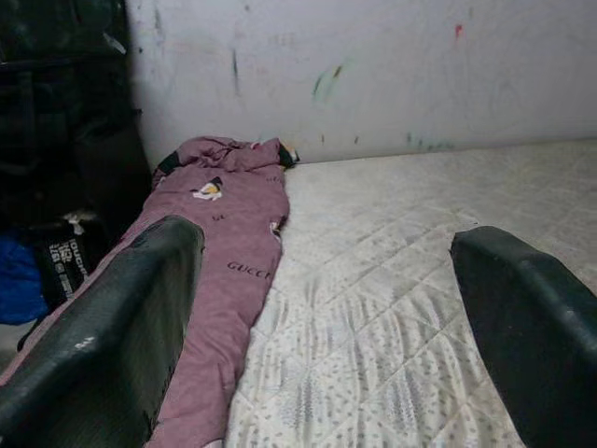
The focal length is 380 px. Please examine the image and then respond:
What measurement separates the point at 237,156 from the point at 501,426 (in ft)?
3.44

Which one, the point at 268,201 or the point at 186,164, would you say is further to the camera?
the point at 186,164

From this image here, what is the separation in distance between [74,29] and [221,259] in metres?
0.94

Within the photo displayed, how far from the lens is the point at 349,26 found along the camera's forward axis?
1178mm

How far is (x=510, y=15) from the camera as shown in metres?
1.14

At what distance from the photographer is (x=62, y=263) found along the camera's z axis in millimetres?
1183

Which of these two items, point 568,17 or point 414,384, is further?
point 568,17

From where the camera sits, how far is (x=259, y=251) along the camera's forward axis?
2.742 ft

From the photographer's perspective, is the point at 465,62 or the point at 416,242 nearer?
the point at 416,242

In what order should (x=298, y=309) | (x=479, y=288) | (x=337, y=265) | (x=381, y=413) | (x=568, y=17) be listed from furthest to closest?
1. (x=568, y=17)
2. (x=337, y=265)
3. (x=298, y=309)
4. (x=381, y=413)
5. (x=479, y=288)

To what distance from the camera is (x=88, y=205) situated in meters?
1.12

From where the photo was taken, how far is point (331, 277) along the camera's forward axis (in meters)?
0.75

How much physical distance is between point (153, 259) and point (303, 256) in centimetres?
76.6

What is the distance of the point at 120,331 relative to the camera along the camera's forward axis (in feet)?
0.19

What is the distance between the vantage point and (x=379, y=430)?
46.8 cm

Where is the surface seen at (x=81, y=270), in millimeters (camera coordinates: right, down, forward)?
(-699, 163, 1207)

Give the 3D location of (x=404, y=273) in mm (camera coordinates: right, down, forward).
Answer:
(205, 105, 739)

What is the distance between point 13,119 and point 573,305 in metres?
1.19

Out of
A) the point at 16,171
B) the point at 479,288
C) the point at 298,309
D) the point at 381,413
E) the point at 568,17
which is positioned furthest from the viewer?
the point at 568,17

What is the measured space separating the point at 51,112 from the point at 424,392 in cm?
103.2

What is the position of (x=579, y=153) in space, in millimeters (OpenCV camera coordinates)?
(863, -203, 1164)

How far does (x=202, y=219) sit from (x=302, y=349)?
50.1cm

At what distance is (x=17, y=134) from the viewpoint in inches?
37.76
